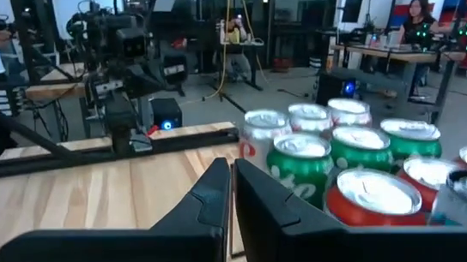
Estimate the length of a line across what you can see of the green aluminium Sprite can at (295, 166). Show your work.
Real size ≈ 5.7 cm
Edges: (267, 159), (328, 174)
Apparent size = √((328 - 267)² + (174 - 159)²) = 63 px
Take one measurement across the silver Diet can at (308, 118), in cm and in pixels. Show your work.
Real size ≈ 5.2 cm
Edges: (289, 114), (332, 124)
Apparent size = √((332 - 289)² + (124 - 114)²) = 44 px
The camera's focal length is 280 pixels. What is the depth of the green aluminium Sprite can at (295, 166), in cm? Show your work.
Depth = focal length · real size / apparent size = 280 · 5.7 / 63 = 25.3 cm
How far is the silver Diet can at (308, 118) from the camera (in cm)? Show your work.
Depth = focal length · real size / apparent size = 280 · 5.2 / 44 = 33.1 cm
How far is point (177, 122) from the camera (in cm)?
232.3
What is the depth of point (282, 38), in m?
5.062
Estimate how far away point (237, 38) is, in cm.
459.8
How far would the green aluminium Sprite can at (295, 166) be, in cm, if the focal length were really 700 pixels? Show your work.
Depth = focal length · real size / apparent size = 700 · 5.7 / 63 = 63.3 cm
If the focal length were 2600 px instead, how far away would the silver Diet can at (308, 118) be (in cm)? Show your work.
Depth = focal length · real size / apparent size = 2600 · 5.2 / 44 = 307.3 cm
